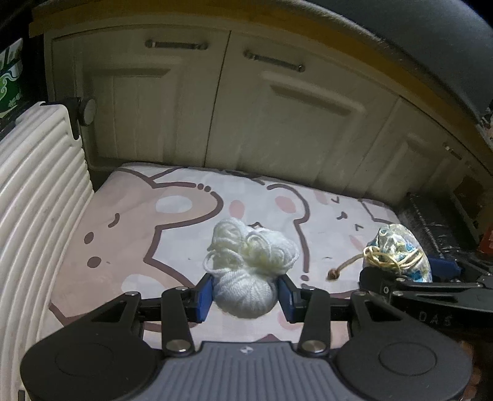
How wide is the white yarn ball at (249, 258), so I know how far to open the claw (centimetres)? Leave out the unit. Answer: 5
